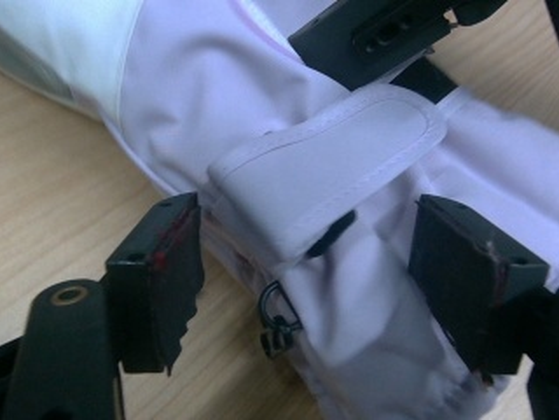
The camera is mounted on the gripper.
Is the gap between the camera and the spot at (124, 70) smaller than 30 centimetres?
Yes
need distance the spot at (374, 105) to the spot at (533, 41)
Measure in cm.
That's roughly 21 centimetres.
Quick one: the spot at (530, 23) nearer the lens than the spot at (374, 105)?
No
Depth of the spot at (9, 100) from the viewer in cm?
Its depth is about 17 centimetres.
